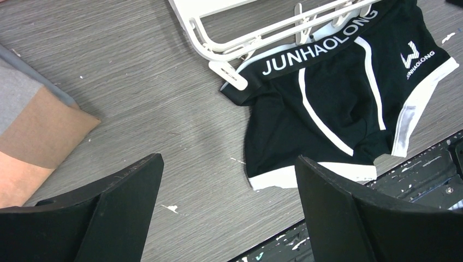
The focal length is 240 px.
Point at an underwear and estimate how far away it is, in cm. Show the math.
Position in the image: (338, 91)
Edge pixels: (313, 33), (376, 173)
Size in the image = √((376 − 313)² + (173 − 33)²) = 154 px
Real size ≈ 21.8 cm
Distance = focal length × real size ÷ size in the image = 240 × 21.8 ÷ 154 = 34.0 cm
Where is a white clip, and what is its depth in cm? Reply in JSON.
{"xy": [303, 35], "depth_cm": 30.3}
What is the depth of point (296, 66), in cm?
30.0
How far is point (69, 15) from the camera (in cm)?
26.3
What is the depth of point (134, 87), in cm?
28.0
